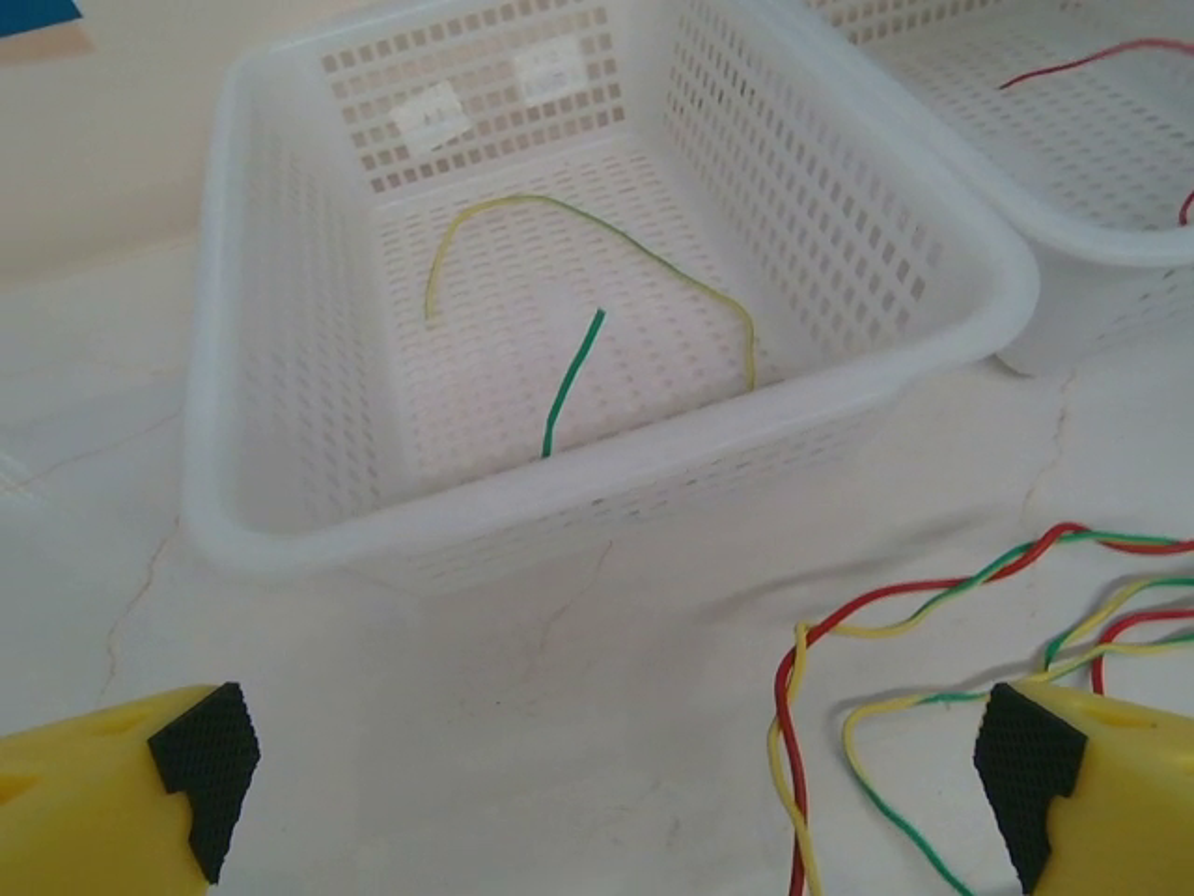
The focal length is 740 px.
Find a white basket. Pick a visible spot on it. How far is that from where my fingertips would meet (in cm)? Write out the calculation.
Where the fingertips would meet: pixel (610, 720), depth: about 9.4 cm
White basket: pixel (362, 434), depth: about 31.5 cm
Ahead = object depth - fingertip depth = 31.5 - 9.4 = 22.1 cm
Right of the fingertips: about -10.3 cm
Down from the fingertips: about -4.0 cm
Total distance = sqrt(ahead^2 + right^2 + down^2) = sqrt(22.1^2 + (-10.3)^2 + (-4.0)^2) = 24.7 cm
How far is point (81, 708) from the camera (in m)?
0.289
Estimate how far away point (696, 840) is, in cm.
23.1
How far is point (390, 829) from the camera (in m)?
0.246
